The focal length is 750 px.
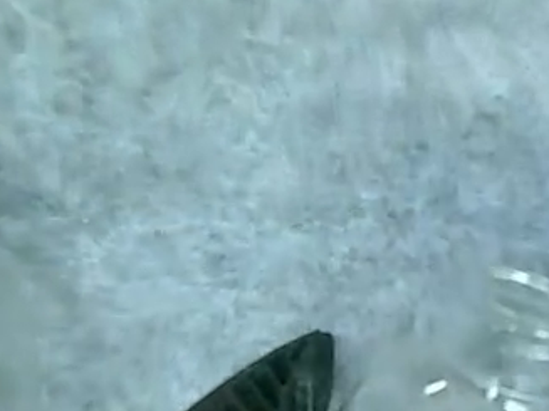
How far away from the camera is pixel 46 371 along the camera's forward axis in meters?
0.130

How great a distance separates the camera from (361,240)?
0.114m

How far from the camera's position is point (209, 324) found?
123mm

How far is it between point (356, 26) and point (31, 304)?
0.067m

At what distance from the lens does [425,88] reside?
105mm

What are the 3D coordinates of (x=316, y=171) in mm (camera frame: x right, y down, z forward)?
(6, -5, 111)

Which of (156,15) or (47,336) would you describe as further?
(47,336)

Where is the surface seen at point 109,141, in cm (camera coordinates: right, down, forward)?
(-2.3, -0.9, 11.5)

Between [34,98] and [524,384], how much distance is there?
0.281ft

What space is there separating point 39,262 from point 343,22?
0.060 meters

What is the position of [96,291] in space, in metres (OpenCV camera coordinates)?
(-0.027, 0.013, 0.124)

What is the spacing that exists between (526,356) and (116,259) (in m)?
0.066

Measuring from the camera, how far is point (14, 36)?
112 mm

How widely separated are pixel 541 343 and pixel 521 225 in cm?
2.0

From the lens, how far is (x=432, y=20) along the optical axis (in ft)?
0.333

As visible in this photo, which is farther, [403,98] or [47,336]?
[47,336]

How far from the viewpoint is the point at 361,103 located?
0.350ft

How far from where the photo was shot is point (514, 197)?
0.107 meters

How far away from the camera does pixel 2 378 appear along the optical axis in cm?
13.2
